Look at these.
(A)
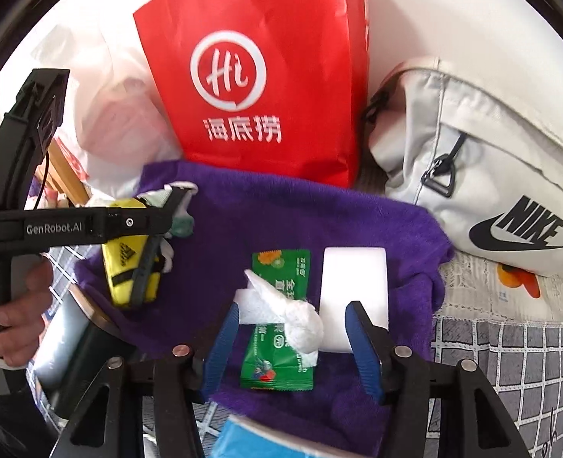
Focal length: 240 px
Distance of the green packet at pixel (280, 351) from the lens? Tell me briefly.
Around 160 millimeters.

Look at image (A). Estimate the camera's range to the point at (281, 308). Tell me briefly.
Close to 160 millimeters.

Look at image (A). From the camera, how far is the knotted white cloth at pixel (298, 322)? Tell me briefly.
145 millimeters.

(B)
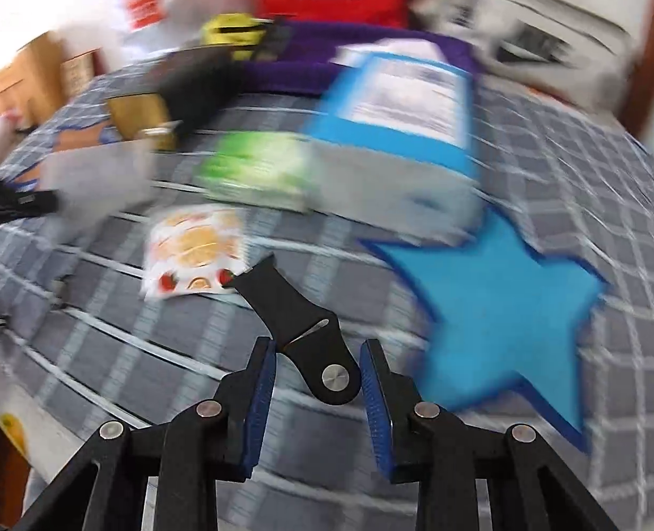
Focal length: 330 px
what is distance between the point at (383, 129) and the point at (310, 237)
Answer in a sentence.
I'd say 74 millimeters.

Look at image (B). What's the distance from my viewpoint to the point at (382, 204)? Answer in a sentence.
I'd say 183 millimeters.

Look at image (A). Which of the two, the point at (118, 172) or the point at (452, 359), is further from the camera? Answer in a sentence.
The point at (118, 172) is the more distant one.

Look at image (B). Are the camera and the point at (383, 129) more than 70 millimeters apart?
Yes

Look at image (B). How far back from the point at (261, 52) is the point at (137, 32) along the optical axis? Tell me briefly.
By about 64 millimeters.

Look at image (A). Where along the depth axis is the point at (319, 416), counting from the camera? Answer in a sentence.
The depth is 123 millimeters.

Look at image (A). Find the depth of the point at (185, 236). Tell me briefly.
Somewhere near 253 millimeters.

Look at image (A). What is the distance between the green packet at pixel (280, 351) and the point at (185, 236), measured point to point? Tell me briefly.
roughly 166 millimeters

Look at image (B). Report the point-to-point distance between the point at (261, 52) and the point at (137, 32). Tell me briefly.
295 millimeters or so.

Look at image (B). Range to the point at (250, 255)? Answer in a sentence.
The point at (250, 255) sits about 182 millimeters away.

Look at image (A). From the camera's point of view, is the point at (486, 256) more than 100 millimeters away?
Yes

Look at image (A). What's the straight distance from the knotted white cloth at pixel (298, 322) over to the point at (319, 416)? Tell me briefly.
Around 72 millimeters, point to point.

